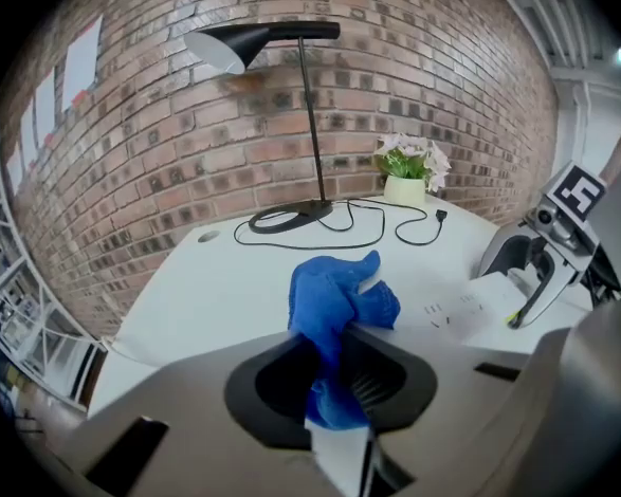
Question: What's the 3D distance the spot at pixel (341, 198) to the blue cloth at pixel (335, 298)?
A. 205.5 centimetres B. 43.4 centimetres C. 94.5 centimetres
Answer: B. 43.4 centimetres

Question: Quick one: the spot at pixel (445, 295) or the blue cloth at pixel (335, 298), which is farther out from the camera?
A. the spot at pixel (445, 295) B. the blue cloth at pixel (335, 298)
Answer: A. the spot at pixel (445, 295)

Question: How far off is the spot at pixel (244, 334) from whoever took this picture?
A. 8.8 centimetres B. 15.3 centimetres C. 5.0 centimetres
Answer: B. 15.3 centimetres

